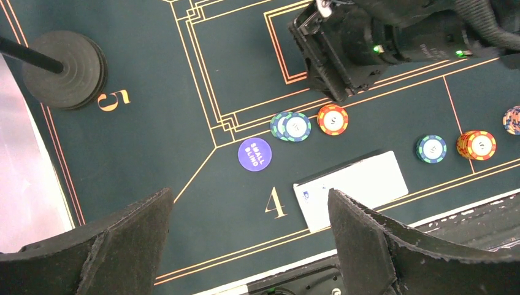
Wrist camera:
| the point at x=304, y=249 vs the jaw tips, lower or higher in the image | lower |
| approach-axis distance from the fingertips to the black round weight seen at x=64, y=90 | 21.5 cm |
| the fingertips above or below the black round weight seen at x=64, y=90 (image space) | below |
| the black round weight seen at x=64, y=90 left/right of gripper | left |
